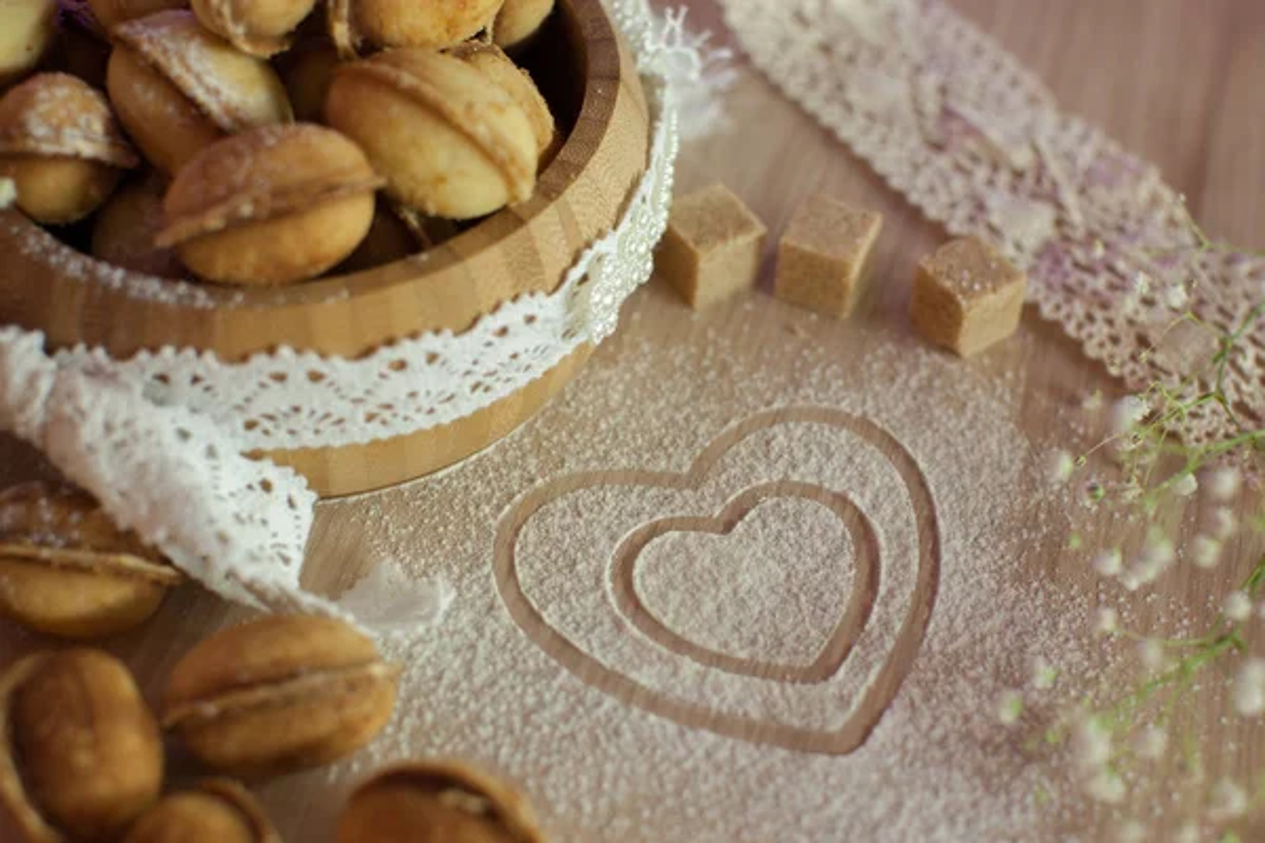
The brown sugar cube at <711, 247> appears at a camera distance of 42 centimeters.
The straight-line distance between the brown sugar cube at <711, 247> and the walnut-shaped cookie at <270, 205> is 11 centimeters.
The camera sees the walnut-shaped cookie at <270, 205> at a depth of 33 centimeters.
In camera coordinates, point <538, 645> has a depth of 37 centimeters.
Point <45, 542> has a depth from the camera of 35 centimeters.
The distance from the camera to point <1072, 572> is 39 centimeters.
The distance from the camera to point <125, 213> comes out to 36 centimeters.
distance from point <1072, 572> to point <45, 542> is roughly 17 centimeters
